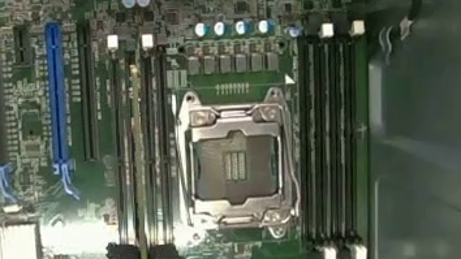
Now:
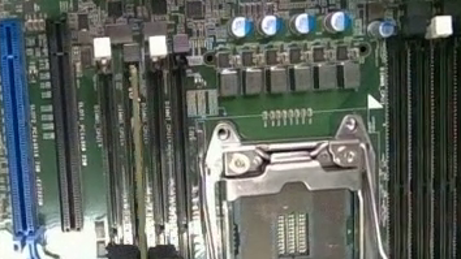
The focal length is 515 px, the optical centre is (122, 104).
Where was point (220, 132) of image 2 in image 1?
[188, 97]
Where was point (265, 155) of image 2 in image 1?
[216, 112]
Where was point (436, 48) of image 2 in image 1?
[328, 44]
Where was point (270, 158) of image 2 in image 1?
[220, 114]
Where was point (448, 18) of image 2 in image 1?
[330, 25]
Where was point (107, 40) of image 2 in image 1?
[115, 37]
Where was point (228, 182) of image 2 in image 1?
[193, 130]
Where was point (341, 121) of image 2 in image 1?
[268, 92]
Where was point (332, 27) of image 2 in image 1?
[260, 30]
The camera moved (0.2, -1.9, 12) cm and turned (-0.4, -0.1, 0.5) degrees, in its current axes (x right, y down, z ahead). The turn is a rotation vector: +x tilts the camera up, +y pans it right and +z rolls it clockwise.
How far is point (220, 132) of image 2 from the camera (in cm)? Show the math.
Match in image 1: (188, 97)
Lens distortion: small
Corrected for the turn = (188, 97) rotated by (0.4, 0.1, -0.5) degrees = (189, 93)
Parallax in y = 93 - 132 = -39 px
Pixels from centre = 93 - 104 = -11 px
Depth = (focal length * move down - pixels from centre * move ahead) / parallax = (515 * (-1.9) - (-11) * 12) / (-39) = (-978.5 - (-132)) / (-39) = -846.5 / (-39) = 21.7 cm
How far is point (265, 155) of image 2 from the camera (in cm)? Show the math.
Match in image 1: (216, 112)
Lens distortion: small
Corrected for the turn = (216, 112) rotated by (0.4, 0.1, -0.5) degrees = (217, 108)
Parallax in x = 217 - 265 = -48 px
Pixels from centre = 217 - 122 = 95 px
Depth = (focal length * move right - pixels from centre * move ahead) / parallax = (515 * 0.2 - 95 * 12) / (-48) = (103 - 1140) / (-48) = -1037 / (-48) = 21.6 cm
